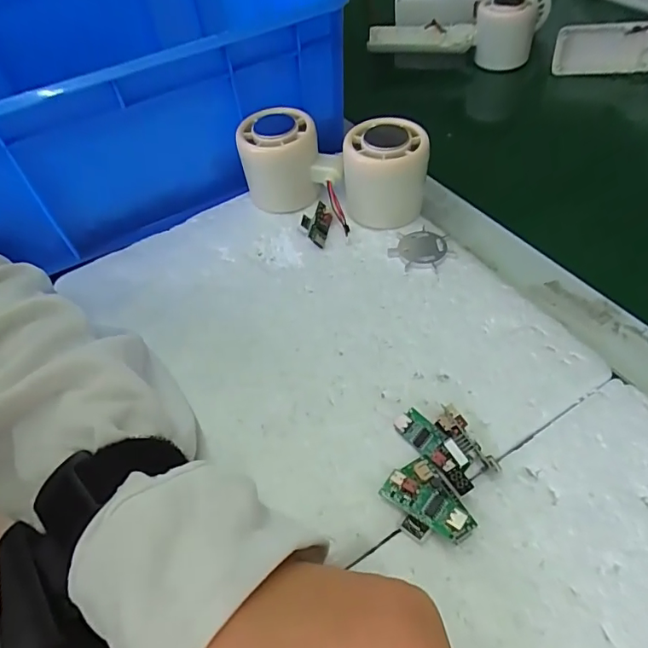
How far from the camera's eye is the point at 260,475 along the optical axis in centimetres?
24.0

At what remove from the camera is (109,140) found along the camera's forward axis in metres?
0.32

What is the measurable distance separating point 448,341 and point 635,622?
0.15 meters

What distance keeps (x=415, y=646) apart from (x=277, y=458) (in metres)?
0.12

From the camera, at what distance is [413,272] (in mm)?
315

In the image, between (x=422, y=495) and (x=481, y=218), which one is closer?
(x=422, y=495)

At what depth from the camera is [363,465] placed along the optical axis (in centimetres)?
24.2

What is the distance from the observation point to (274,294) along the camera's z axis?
323mm

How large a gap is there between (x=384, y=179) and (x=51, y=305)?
20.9cm

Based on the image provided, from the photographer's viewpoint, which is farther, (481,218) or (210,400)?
(481,218)

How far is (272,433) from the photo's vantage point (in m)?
0.26

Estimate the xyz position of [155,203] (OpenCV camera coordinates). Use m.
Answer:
(-0.125, -0.089, 0.366)

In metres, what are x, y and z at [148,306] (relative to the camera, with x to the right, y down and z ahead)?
(-0.116, -0.012, 0.327)

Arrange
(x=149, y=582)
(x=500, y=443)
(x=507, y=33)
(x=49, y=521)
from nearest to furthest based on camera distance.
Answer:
(x=149, y=582) → (x=49, y=521) → (x=500, y=443) → (x=507, y=33)

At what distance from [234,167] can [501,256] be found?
0.20 m

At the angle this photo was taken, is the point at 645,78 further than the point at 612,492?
Yes

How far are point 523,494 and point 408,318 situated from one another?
115 mm

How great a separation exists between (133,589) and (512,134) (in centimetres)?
55.4

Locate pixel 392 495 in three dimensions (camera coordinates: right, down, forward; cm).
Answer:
(3.1, 7.8, 22.5)

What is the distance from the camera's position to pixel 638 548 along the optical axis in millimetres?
210

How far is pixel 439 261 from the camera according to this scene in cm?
31.9

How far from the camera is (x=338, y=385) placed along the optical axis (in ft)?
0.89

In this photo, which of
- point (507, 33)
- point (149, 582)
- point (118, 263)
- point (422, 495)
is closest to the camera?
point (149, 582)
